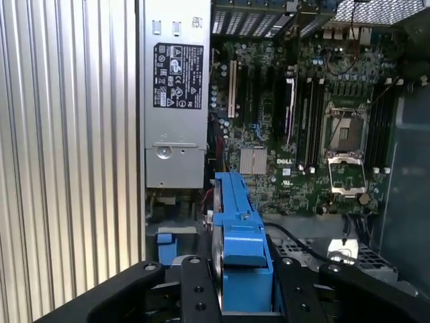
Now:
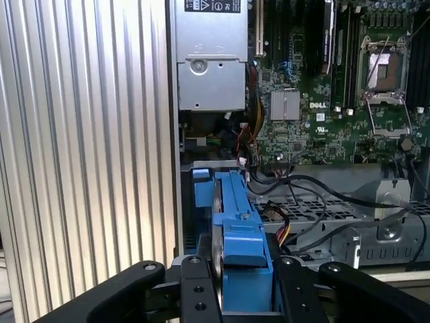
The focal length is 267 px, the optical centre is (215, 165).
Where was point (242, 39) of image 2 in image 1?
[202, 130]
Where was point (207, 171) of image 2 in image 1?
[170, 236]
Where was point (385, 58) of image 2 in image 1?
[347, 122]
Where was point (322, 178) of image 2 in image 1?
[286, 226]
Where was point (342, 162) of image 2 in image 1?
[305, 212]
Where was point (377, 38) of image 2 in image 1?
[340, 104]
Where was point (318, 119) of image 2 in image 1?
[284, 173]
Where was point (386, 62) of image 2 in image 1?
[348, 125]
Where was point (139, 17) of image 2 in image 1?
[125, 75]
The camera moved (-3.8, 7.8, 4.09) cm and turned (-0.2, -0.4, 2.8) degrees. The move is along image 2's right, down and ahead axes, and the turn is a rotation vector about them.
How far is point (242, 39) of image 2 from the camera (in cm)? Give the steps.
In image 1: (202, 130)
Lens distortion: small
Corrected for the turn = (202, 130) rotated by (0.2, 0.4, -2.8) degrees = (202, 130)
Shift in y = 130 − 39 = 91 px
Pixels from centre = 130 − 165 = -35 px
Depth = (focal length × move down − pixels from centre × move ahead) ÷ shift = (267 × 7.8 − (-35) × 4.09) ÷ 91 = (2082.6 − (-143.15)) ÷ 91 = 2225.75 ÷ 91 = 24.5 cm
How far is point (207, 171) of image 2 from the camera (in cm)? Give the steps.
In image 1: (170, 236)
Lens distortion: small
Corrected for the turn = (170, 236) rotated by (0.2, 0.4, -2.8) degrees = (175, 237)
Shift in y = 237 − 171 = 66 px
Pixels from centre = 237 − 165 = 72 px
Depth = (focal length × move down − pixels from centre × move ahead) ÷ shift = (267 × 7.8 − 72 × 4.09) ÷ 66 = (2082.6 − 294.48) ÷ 66 = 1788.12 ÷ 66 = 27.1 cm
